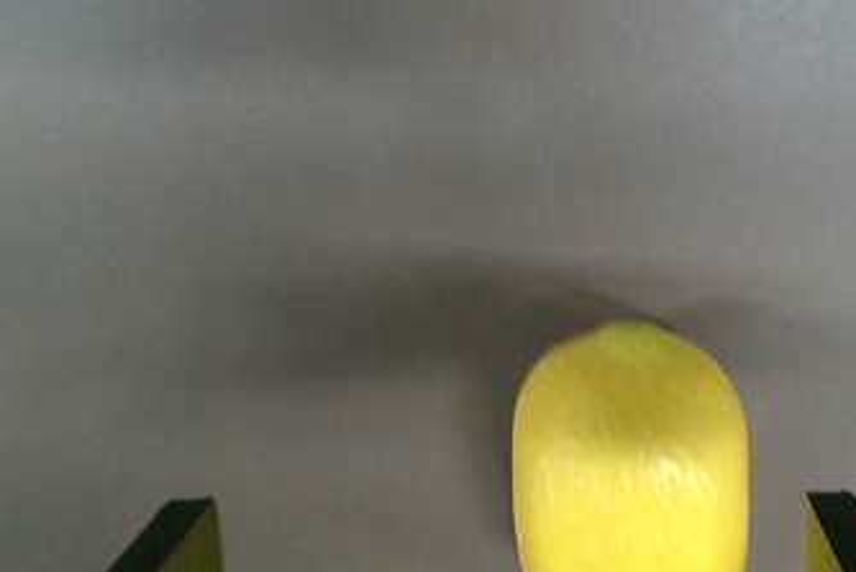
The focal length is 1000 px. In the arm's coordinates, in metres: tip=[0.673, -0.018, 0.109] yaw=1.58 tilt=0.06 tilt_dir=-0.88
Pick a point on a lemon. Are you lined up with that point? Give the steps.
Lemon: pixel (629, 427)
Spot straight below the gripper: (558, 299)
Gap right in the picture ~ 0.020 m
Gap up in the picture ~ -0.013 m
Picture right, in the arm's axes = (cos(yaw), sin(yaw)) = (cos(1.58), sin(1.58)) = (-0.009, 1.000)
Picture up, in the arm's axes = (-sin(yaw), cos(yaw)) = (-1.000, -0.009)
Move = gap right * picture right + gap up * picture up = 0.020 * (-0.009, 1.000) + (-0.013) * (-1.000, -0.009) = (0.013, 0.020) m
New position = tip + move = (0.673, -0.018) + (0.013, 0.020) = (0.686, 0.002) m
Distance to move = sqrt(0.013**2 + 0.020**2) = 0.024 m
Lined up (within 0.02 m)? 0.024 >= 0.02, so no
